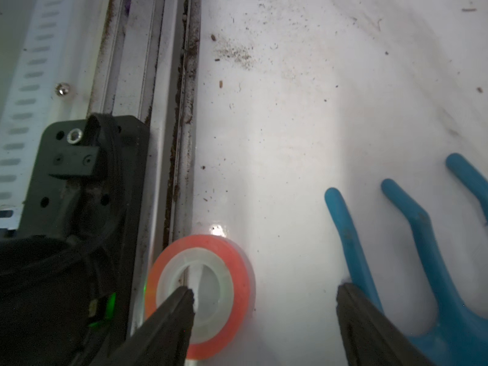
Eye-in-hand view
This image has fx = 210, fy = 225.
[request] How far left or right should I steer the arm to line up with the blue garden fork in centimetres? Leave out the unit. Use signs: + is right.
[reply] 7.9
